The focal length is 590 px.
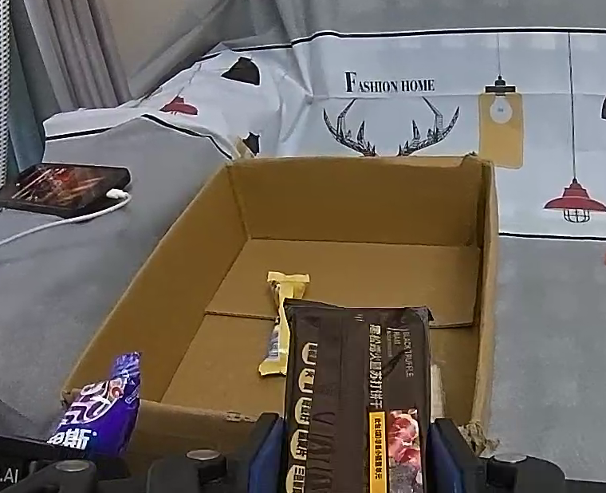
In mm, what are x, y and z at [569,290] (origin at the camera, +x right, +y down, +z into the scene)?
(269, 42, 561)

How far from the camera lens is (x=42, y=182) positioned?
0.581m

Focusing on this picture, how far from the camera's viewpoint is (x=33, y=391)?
408 millimetres

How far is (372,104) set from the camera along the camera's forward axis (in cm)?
80.4

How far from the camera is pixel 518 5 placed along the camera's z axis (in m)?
0.712

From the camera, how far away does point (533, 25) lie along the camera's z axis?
2.333ft

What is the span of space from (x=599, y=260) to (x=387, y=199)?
0.789 feet

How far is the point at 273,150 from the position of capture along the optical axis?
79.8 centimetres

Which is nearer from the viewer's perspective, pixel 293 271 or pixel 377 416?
pixel 377 416

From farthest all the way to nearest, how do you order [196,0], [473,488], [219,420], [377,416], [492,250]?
[196,0] > [492,250] > [219,420] > [377,416] > [473,488]

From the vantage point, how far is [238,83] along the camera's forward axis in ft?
2.669

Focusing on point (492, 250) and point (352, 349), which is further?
point (492, 250)

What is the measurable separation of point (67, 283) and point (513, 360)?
392mm

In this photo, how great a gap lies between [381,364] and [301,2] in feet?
2.480

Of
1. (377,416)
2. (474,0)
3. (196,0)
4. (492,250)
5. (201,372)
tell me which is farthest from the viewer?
(196,0)

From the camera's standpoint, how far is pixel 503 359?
1.651 ft

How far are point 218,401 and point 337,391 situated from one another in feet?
1.213

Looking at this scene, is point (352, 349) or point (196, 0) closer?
point (352, 349)

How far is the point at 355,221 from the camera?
637 mm

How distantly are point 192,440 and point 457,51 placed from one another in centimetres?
61.9

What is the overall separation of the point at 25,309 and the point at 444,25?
622 millimetres

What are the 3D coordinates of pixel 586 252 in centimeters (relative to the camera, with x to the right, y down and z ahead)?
(31.1, 0.3, 60.6)

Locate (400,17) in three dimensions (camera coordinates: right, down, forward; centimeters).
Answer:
(12.9, -31.6, 77.4)
